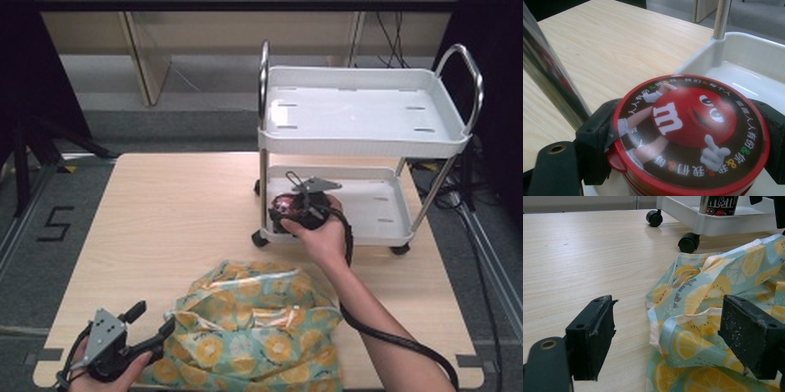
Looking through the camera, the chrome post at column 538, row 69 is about 6.7 cm away.
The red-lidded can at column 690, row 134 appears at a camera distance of 7.1 cm.
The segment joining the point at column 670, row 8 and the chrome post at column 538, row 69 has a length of 206.6 cm.
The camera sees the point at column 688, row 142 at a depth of 6.8 cm.
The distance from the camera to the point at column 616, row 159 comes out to 7.1 cm.
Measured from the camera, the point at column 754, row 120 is 7.7 cm away.
